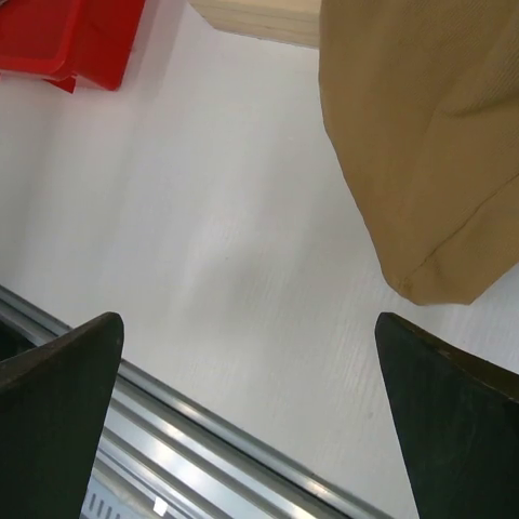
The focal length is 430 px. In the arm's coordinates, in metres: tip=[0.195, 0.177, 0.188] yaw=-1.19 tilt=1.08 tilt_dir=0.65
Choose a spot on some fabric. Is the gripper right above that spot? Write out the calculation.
Fabric: pixel (465, 105)
Going straight down, the gripper lands at: (363, 322)
Error right in the picture ≈ 0.075 m
Error up in the picture ≈ 0.110 m
Picture right, in the arm's axes = (cos(yaw), sin(yaw)) = (cos(-1.19), sin(-1.19)) = (0.372, -0.928)
Picture up, in the arm's axes = (-sin(yaw), cos(yaw)) = (0.928, 0.372)
Move = error right × picture right + error up × picture up = 0.075 × (0.372, -0.928) + 0.110 × (0.928, 0.372) = (0.130, -0.029) m
New position = tip + move = (0.195, 0.177) + (0.130, -0.029) = (0.325, 0.148) m
Length of the move = √(0.130² + (-0.029)²) = 0.133 m
Lined up (within 0.02 m)? 0.133 ≥ 0.02, so no
